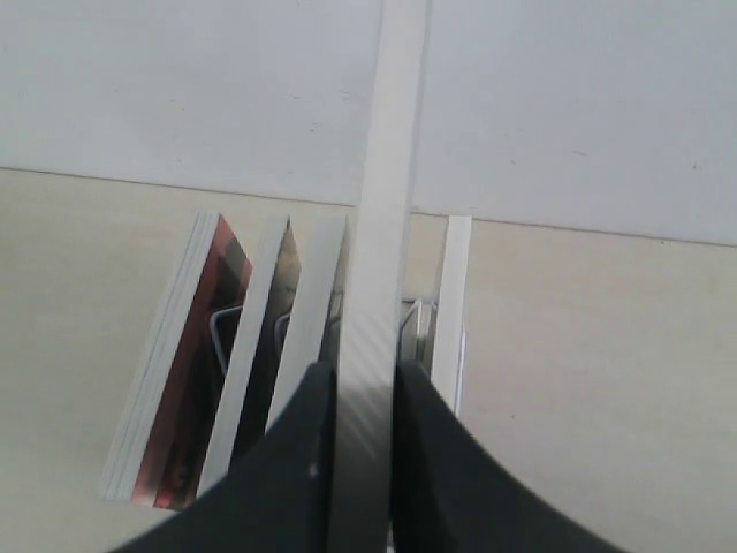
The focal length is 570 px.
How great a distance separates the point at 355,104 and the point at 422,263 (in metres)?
0.159

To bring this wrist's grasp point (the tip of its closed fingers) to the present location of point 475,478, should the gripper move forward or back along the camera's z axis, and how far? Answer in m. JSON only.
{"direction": "back", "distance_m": 0.044}

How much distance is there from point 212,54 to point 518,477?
1.223ft

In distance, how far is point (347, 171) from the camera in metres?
0.494

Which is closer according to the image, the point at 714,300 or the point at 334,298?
the point at 334,298

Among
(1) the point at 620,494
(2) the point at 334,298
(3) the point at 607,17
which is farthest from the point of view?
(1) the point at 620,494

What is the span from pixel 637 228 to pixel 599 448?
18.6cm

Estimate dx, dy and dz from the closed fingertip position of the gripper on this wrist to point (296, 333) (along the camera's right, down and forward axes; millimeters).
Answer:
(-33, 6, 147)

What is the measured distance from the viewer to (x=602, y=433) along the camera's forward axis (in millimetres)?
423

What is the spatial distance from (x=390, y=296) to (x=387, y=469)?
0.031m

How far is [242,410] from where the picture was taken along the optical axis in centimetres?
25.6

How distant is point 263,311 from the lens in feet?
0.905

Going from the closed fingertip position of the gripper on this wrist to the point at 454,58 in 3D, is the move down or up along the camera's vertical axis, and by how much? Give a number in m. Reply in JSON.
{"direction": "up", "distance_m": 0.154}

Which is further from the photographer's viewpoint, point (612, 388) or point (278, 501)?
point (612, 388)

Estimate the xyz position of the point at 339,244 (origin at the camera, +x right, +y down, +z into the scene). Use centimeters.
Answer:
(-1.4, -0.4, 28.8)

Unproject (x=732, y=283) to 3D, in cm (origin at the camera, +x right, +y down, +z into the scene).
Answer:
(29.5, 2.5, 46.2)

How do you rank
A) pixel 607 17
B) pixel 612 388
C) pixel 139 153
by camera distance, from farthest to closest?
pixel 139 153 > pixel 612 388 > pixel 607 17

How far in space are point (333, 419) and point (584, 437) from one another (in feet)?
1.248

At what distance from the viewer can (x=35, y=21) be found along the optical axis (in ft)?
1.322

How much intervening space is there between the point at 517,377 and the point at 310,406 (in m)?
0.383

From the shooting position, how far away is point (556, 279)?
48.3cm

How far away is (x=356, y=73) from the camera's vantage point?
388mm

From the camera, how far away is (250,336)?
270mm

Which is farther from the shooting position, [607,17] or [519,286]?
[519,286]

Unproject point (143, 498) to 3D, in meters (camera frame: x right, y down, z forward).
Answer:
(-0.098, 0.108, 0.251)

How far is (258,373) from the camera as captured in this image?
27.1 cm

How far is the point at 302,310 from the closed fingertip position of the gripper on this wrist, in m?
0.156
